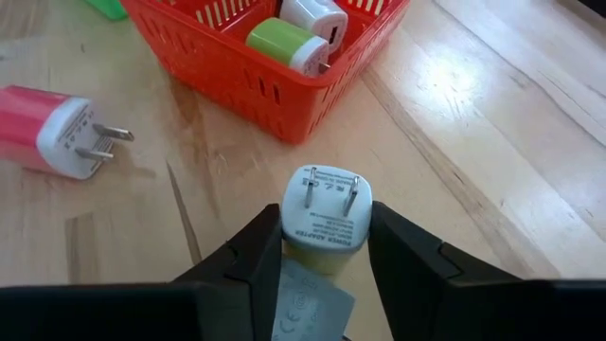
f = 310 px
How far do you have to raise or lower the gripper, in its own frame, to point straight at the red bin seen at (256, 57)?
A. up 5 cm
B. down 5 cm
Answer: A. up 5 cm
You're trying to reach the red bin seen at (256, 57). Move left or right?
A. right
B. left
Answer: B. left
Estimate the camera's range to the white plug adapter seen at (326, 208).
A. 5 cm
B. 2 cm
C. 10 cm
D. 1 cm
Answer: C. 10 cm
